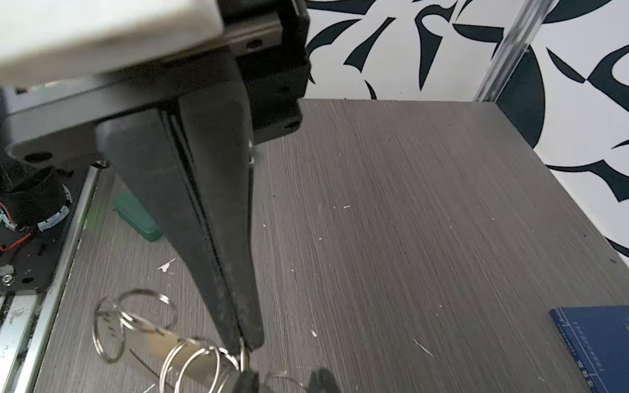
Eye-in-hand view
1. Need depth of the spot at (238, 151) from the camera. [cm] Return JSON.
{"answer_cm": 11}
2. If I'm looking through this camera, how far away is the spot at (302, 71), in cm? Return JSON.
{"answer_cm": 14}
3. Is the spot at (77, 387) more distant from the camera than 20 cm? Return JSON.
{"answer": true}
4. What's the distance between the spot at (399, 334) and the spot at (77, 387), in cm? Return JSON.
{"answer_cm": 32}
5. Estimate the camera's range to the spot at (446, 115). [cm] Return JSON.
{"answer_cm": 71}
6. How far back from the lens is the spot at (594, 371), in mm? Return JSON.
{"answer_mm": 416}
